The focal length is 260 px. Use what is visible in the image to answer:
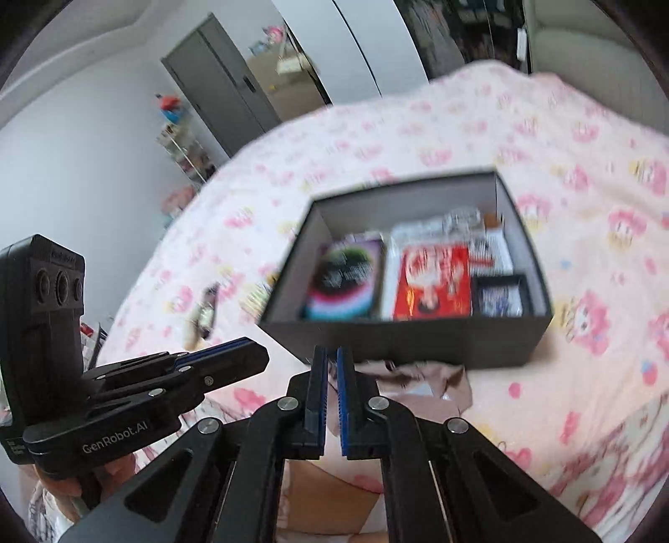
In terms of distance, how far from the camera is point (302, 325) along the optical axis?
25.2 centimetres

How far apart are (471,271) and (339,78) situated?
6.059ft

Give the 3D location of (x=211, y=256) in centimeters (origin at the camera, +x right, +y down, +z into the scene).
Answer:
(-30.0, -7.3, 59.5)

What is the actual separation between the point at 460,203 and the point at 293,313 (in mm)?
287

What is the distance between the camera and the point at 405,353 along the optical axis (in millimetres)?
245

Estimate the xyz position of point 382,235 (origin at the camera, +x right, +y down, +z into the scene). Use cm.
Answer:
(7.5, -7.3, 36.8)

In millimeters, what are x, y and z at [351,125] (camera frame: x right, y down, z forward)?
(73, -594, 817)

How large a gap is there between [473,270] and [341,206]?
0.741 ft

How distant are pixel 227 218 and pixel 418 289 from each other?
1.882 feet

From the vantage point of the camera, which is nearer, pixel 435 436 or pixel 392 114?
pixel 435 436

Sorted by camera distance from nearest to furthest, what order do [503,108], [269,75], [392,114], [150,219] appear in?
[503,108]
[392,114]
[269,75]
[150,219]

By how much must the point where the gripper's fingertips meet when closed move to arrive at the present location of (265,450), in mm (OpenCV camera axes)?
(-19, 8, -71)

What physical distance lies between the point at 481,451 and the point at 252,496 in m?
0.06

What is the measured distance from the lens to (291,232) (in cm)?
53.5

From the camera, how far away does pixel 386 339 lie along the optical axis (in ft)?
0.77

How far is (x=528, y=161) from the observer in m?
0.36

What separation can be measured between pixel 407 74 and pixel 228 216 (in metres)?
1.61

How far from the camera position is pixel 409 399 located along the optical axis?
0.23 metres

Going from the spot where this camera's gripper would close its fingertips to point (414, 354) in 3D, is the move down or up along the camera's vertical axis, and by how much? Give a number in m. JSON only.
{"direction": "down", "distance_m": 0.032}

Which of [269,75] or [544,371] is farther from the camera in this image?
[269,75]

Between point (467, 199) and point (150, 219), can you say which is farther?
point (150, 219)

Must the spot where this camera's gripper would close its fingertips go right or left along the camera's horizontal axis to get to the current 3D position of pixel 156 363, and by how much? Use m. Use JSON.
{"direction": "left", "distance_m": 0.094}

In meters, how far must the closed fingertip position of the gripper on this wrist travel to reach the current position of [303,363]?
0.21

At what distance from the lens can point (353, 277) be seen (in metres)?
0.34

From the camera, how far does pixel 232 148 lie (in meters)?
2.43

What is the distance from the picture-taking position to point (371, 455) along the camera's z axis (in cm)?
6.7

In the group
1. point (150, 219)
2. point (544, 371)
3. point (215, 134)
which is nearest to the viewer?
point (544, 371)
